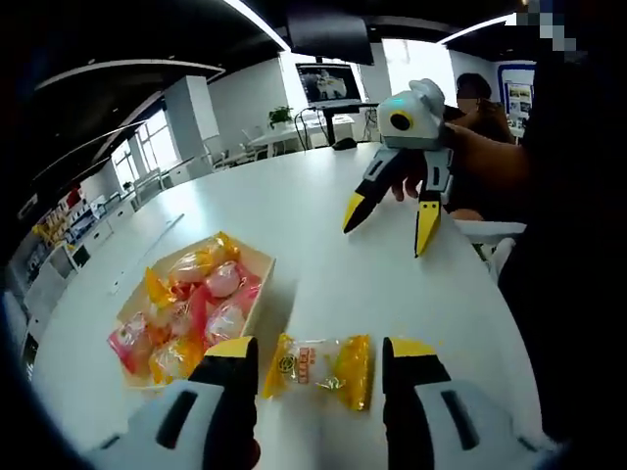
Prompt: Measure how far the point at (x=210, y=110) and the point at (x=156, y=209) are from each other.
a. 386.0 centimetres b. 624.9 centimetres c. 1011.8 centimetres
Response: a

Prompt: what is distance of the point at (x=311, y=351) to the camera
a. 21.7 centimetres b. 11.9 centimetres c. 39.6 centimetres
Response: b

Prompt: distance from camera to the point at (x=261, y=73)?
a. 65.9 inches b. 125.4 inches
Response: b

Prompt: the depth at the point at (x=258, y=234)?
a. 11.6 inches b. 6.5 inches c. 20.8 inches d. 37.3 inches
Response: a

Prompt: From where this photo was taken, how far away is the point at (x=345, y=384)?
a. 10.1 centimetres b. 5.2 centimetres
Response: a

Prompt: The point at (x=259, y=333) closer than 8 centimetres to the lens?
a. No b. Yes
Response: a

